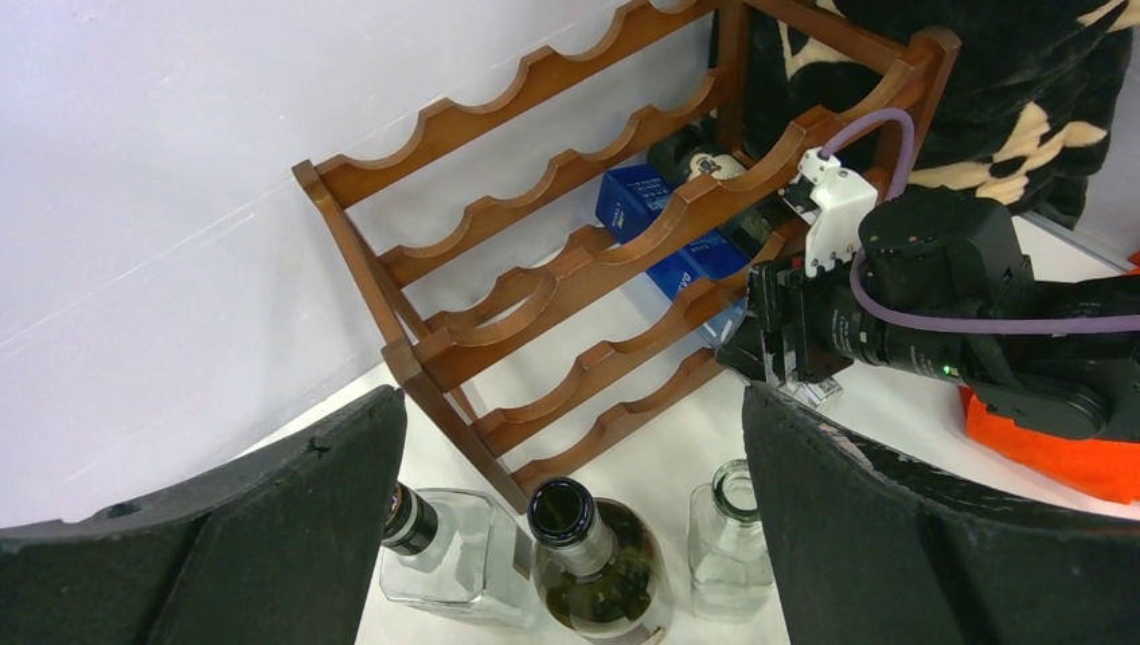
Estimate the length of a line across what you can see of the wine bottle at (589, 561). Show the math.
True span ≈ 7.3 cm
Edge pixels: (532, 567), (661, 555)
Span in pixels = √((661 − 532)² + (567 − 555)²) = 130 px
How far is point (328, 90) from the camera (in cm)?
45.4
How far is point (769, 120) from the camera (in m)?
0.602
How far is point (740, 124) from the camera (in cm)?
63.1
